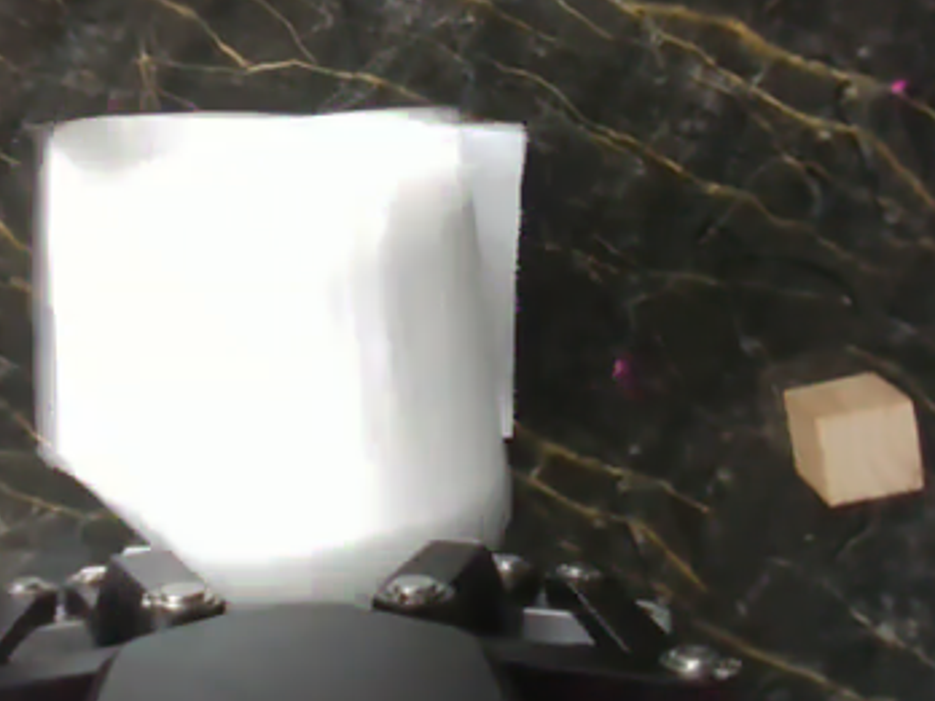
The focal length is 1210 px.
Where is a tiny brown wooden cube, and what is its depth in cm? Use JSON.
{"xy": [853, 414], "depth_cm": 35.9}
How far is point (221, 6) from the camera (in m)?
0.376
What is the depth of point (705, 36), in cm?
37.1
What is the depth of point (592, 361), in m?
0.389
